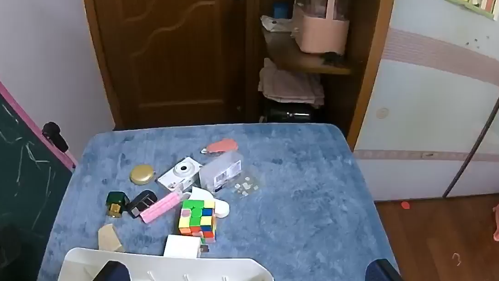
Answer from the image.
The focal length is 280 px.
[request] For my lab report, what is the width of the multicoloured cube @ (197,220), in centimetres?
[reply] Approximately 5.9 centimetres
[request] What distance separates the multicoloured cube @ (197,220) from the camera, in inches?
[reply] Approximately 17.3 inches
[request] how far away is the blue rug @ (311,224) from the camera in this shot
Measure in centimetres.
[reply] Approximately 49.8 centimetres
